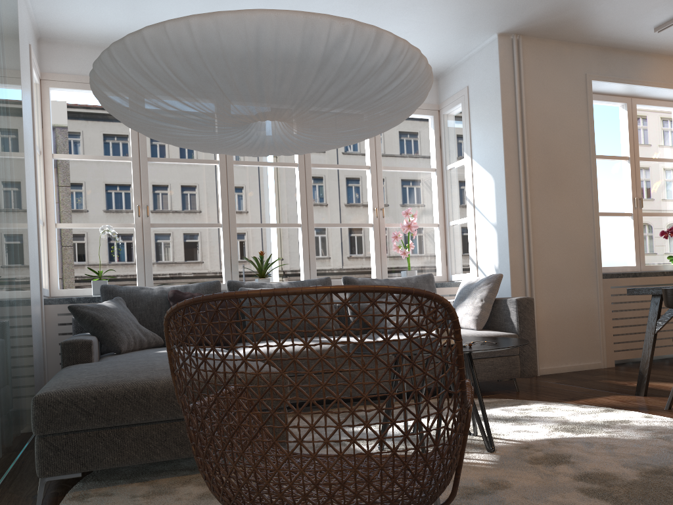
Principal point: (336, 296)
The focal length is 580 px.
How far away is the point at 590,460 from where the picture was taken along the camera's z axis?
2285 mm

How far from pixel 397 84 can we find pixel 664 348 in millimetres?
4234

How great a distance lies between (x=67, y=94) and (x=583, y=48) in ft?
96.3

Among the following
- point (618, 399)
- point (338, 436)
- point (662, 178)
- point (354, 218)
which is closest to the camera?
point (338, 436)

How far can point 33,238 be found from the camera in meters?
3.70

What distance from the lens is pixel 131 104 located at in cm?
230

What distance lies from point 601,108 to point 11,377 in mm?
22748

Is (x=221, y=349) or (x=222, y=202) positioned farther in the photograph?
(x=222, y=202)

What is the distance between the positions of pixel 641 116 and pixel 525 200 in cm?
4932

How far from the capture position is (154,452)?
7.36 ft

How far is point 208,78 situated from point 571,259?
3783 millimetres

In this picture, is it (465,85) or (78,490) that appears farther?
(465,85)

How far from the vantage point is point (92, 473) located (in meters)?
2.47

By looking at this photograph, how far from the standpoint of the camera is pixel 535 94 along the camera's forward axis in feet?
15.8

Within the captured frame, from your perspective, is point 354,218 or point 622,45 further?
point 354,218

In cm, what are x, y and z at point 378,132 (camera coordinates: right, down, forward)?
(21, -80, 282)

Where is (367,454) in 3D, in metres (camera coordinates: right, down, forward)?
(0.06, 0.32, 1.19)

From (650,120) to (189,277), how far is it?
43.2 meters

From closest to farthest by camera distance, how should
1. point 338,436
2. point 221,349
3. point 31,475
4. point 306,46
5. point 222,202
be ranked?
point 221,349 < point 306,46 < point 31,475 < point 338,436 < point 222,202

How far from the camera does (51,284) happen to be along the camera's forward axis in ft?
14.4

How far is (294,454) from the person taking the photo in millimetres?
1852

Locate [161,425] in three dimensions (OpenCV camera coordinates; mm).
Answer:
(-681, 503, 2259)

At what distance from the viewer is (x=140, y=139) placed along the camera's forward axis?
15.2 ft
